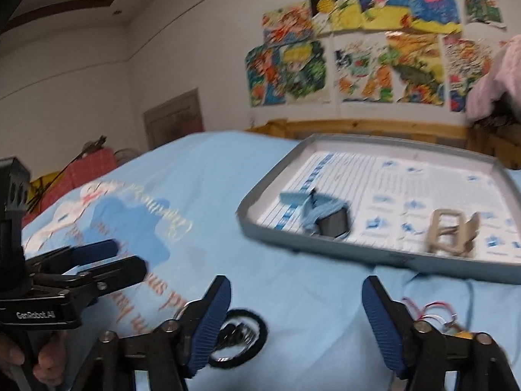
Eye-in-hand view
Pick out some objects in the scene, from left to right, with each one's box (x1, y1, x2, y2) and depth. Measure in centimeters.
- colorful drawing: [245, 46, 286, 107], 116.9 cm
- colorful drawing: [262, 1, 314, 46], 92.9 cm
- colorful drawing: [280, 40, 329, 103], 104.0 cm
- blue smartwatch: [280, 188, 351, 238], 22.2 cm
- colorful drawing: [335, 40, 393, 102], 91.8 cm
- colorful drawing: [386, 32, 444, 106], 77.1 cm
- beige plastic hair clip: [427, 209, 480, 257], 17.4 cm

